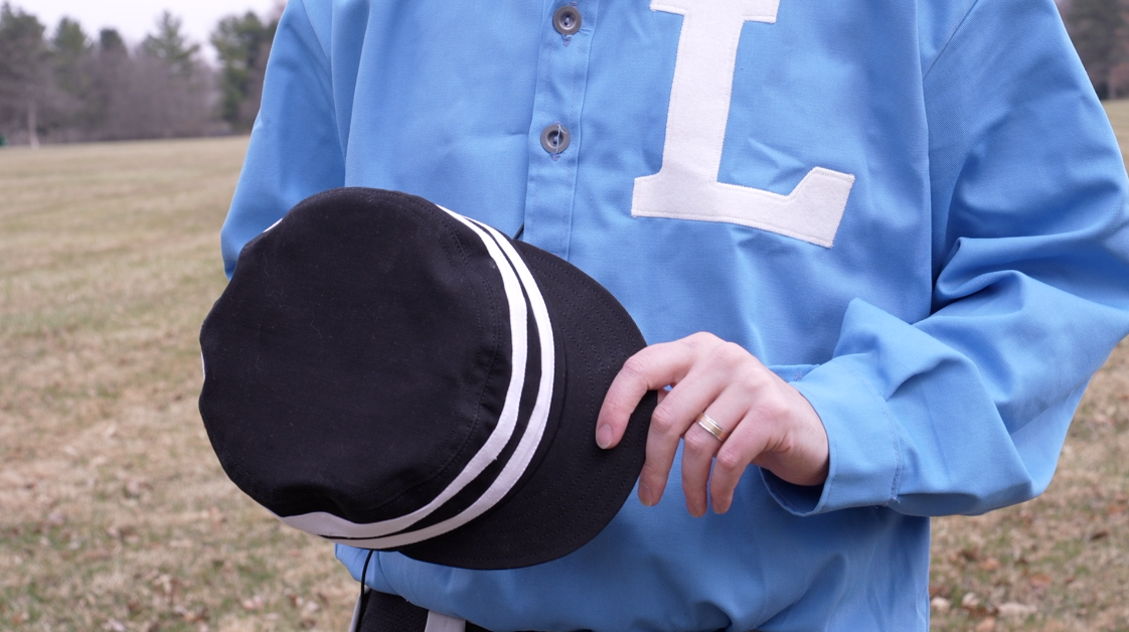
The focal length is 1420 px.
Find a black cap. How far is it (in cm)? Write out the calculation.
Location: (420, 384)
Edges: (213, 307), (637, 470)
Size in pixels = sqrt((637 - 213)**2 + (470 - 307)**2) = 454 px
True size ~ 25.0 cm
Distance = focal length * true size / size in pixels = 1420 * 25.0 / 454 = 78.2 cm
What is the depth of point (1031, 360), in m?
0.819
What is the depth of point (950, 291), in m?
0.874
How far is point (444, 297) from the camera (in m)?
0.771
